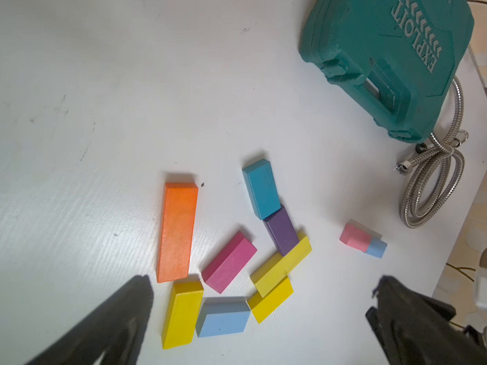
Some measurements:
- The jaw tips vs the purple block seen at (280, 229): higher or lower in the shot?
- lower
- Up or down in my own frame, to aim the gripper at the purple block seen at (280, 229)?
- down
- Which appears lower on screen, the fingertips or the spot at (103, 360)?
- the spot at (103, 360)
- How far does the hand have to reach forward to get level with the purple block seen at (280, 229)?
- approx. 156 mm
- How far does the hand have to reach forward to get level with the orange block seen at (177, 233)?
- approx. 102 mm
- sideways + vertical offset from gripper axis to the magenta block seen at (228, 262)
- 40 mm left, 125 mm down
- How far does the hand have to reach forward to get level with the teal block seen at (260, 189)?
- approx. 152 mm
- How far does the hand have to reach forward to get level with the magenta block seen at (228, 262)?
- approx. 117 mm
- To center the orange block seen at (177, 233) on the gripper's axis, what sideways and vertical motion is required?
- 82 mm left, 70 mm down
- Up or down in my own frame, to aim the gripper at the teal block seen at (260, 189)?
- down
